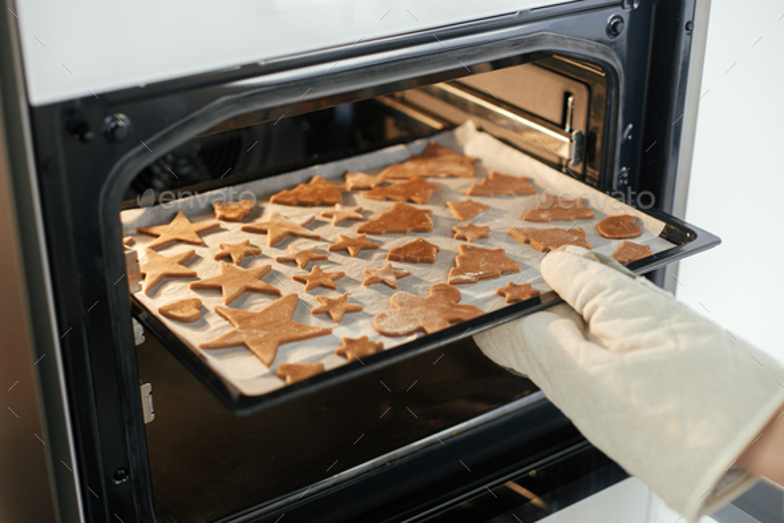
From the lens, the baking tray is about 0.86 m away.
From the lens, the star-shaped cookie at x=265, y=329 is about 0.80 m away.
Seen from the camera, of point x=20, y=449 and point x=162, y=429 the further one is point x=162, y=429.
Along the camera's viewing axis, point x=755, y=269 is 0.94 m out.
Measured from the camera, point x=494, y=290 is 0.86 m away.
